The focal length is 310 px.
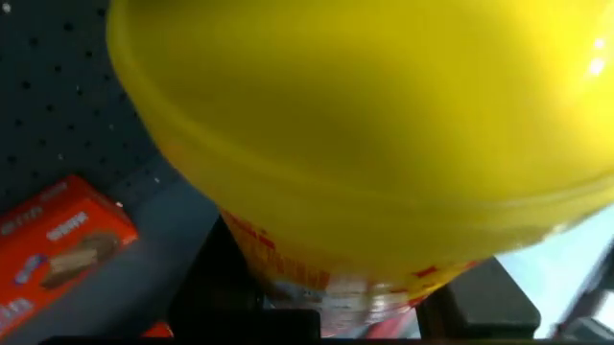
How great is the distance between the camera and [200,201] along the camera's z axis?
392 millimetres

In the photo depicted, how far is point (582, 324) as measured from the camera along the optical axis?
1.376 ft

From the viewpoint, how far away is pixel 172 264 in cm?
34.8

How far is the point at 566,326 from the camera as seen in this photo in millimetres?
437
